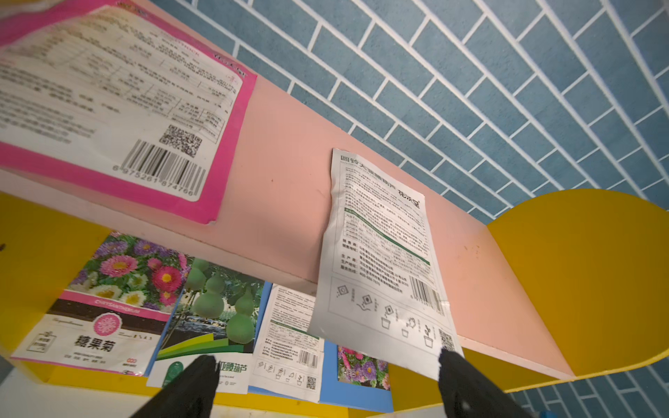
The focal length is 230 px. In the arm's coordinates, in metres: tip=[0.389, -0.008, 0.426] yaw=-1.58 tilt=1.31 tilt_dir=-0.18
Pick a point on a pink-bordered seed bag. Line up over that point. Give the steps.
Pink-bordered seed bag: pixel (108, 101)
Spot straight below the gripper: (312, 365)
Gap right in the image ≈ -0.127 m
Gap up in the image ≈ 0.095 m
Image right, in the arm's axes = (cos(yaw), sin(yaw)) = (cos(-1.58), sin(-1.58)) = (-0.009, -1.000)
Image up, in the arm's axes = (-sin(yaw), cos(yaw)) = (1.000, -0.009)
Move = gap right · image right + gap up · image up = -0.127 · (-0.009, -1.000) + 0.095 · (1.000, -0.009) = (0.096, 0.126) m
New position = tip + move = (0.389, -0.008) + (0.096, 0.126) = (0.485, 0.118) m
Distance to move = √(0.096² + 0.126²) = 0.158 m
Lined up already (within 0.02 m)? 0.158 ≥ 0.02, so no
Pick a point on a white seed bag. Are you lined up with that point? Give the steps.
White seed bag: pixel (380, 253)
Spot straight below the gripper: (312, 365)
Gap right in the image ≈ 0.046 m
Gap up in the image ≈ 0.070 m
Image right, in the arm's axes = (cos(yaw), sin(yaw)) = (cos(-1.58), sin(-1.58)) = (-0.009, -1.000)
Image up, in the arm's axes = (-sin(yaw), cos(yaw)) = (1.000, -0.009)
Move = gap right · image right + gap up · image up = 0.046 · (-0.009, -1.000) + 0.070 · (1.000, -0.009) = (0.070, -0.047) m
New position = tip + move = (0.389, -0.008) + (0.070, -0.047) = (0.459, -0.055) m
Distance to move = √(0.070² + (-0.047)²) = 0.084 m
Lined up (within 0.02 m)? 0.084 ≥ 0.02, so no
